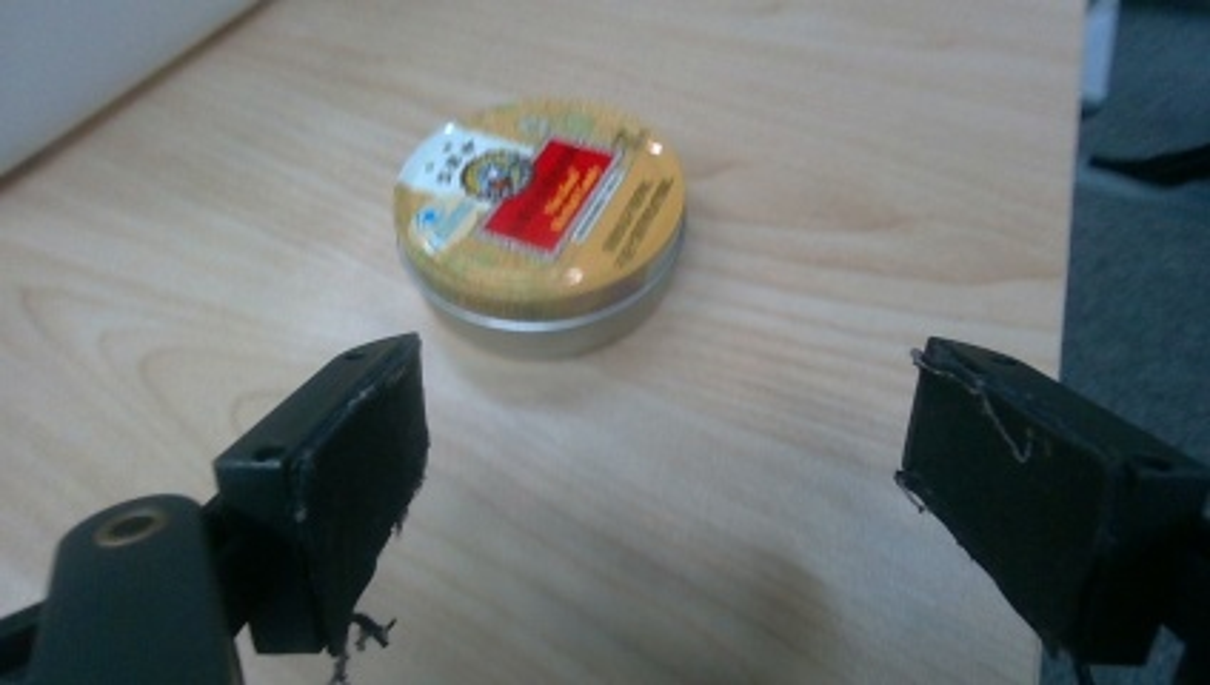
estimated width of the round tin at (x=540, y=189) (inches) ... 2.6
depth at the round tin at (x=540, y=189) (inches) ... 5.8
